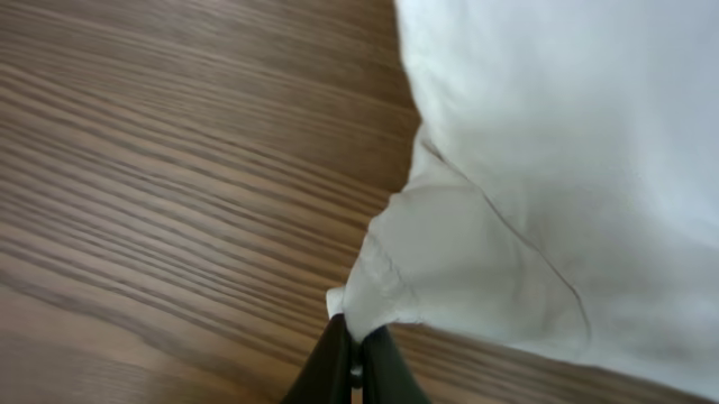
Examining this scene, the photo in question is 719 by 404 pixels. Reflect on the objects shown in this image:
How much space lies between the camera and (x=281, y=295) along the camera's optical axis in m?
0.194

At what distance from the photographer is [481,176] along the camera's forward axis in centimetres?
17.2

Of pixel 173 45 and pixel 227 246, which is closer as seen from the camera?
pixel 173 45

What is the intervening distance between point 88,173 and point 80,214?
0.024 m

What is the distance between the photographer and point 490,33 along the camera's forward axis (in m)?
0.153

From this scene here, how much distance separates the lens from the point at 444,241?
0.557ft

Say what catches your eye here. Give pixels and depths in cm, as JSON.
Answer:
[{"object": "white cloth", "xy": [506, 213], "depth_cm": 17.6}]

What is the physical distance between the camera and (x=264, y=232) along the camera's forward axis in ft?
0.601

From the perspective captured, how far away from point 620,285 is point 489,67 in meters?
0.125

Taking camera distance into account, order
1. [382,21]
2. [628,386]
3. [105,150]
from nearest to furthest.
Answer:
[382,21], [105,150], [628,386]

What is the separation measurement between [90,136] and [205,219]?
0.065 meters

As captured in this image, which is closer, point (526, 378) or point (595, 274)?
point (595, 274)

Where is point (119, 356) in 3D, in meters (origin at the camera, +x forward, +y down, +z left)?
(0.211, 0.090, 0.141)

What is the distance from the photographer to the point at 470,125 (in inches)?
6.47

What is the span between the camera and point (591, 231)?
0.173 metres

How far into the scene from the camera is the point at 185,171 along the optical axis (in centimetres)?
17.5

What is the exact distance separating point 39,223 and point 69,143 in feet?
0.162

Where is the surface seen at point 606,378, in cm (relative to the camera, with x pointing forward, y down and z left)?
(20.3, 9.9, -13.8)
